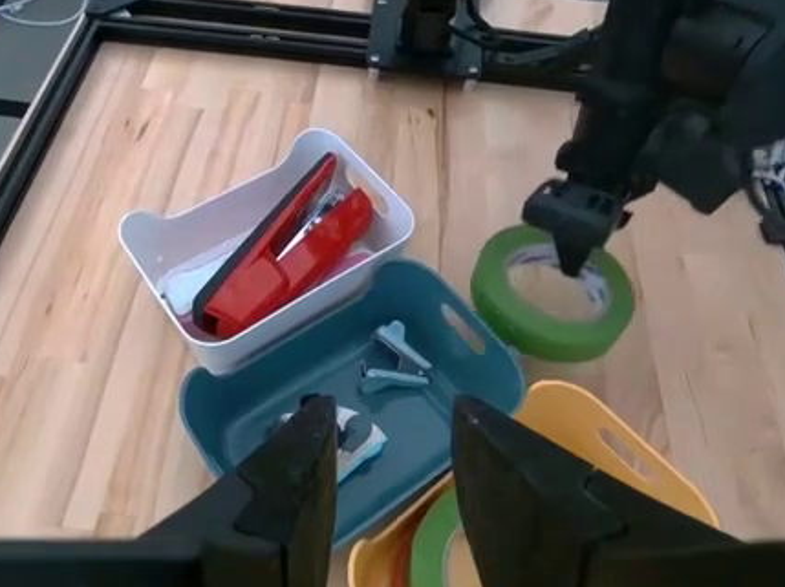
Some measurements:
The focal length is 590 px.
### To move the view from the red stapler over to the green tape roll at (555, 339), should the camera pan right or left?
Right

### Splitting the picture with one vertical line so the red stapler and the green tape roll land on different sides, which side gets the red stapler: right or left?
Left

### Suppose two copies of the white bin at (174, 244) slid sideways at the same speed in opposite directions. Which way, left or right, is the one that exits the photo first going?
Left

### Which vertical rule-of-thirds line is the white bin at (174, 244) nearer to: right or left?
Left

